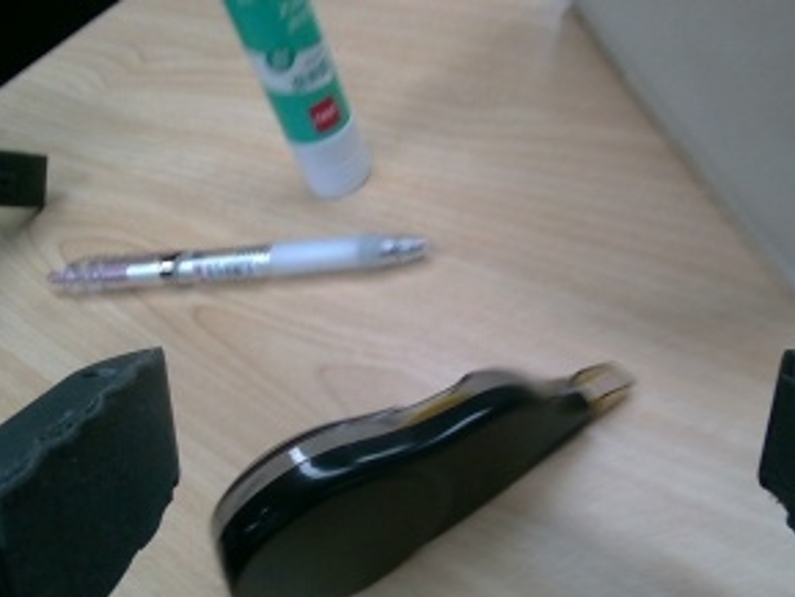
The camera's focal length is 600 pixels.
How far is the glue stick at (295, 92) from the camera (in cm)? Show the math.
Actual size ≈ 2.4 cm
Edges: (269, 105), (337, 74)
Size in the image = √((337 − 269)² + (105 − 74)²) = 75 px
Distance = focal length × actual size ÷ size in the image = 600 × 2.4 ÷ 75 = 19.2 cm
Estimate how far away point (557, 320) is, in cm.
17.1
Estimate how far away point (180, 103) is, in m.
0.296
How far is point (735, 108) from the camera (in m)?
0.149
